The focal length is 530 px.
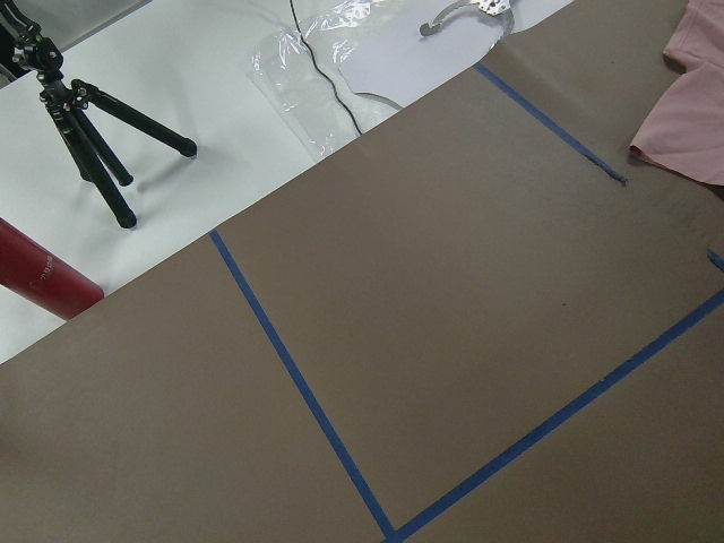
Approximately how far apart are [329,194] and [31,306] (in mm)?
504

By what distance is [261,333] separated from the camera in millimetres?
568

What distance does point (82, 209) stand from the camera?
0.855m

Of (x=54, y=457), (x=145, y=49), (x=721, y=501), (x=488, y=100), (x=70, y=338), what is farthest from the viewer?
(x=145, y=49)

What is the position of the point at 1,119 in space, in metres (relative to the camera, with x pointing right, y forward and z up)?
(-0.693, 1.005, 0.298)

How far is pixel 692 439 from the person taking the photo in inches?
17.47

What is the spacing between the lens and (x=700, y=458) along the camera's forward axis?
17.17 inches

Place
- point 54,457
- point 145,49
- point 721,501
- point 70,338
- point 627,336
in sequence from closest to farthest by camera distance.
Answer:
point 721,501 → point 627,336 → point 54,457 → point 70,338 → point 145,49

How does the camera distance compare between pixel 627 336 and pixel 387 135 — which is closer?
pixel 627 336

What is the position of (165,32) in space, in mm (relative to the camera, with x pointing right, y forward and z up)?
(-383, 1021, 471)

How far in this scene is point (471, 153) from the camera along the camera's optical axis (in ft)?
2.046

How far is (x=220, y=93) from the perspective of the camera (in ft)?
2.984

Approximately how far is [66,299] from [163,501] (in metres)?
0.343

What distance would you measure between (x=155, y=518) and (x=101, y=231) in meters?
0.492

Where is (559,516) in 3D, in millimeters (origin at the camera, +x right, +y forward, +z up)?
(164, 437, -201)

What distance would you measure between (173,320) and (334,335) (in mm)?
190

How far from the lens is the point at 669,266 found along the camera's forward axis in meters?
0.516

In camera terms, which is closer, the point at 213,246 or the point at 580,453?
the point at 580,453

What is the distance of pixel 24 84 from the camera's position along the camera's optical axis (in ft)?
3.414

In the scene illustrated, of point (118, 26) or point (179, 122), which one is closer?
point (179, 122)

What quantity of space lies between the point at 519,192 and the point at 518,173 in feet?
0.086

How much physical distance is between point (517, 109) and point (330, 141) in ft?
0.955

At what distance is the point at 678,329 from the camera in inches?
19.19
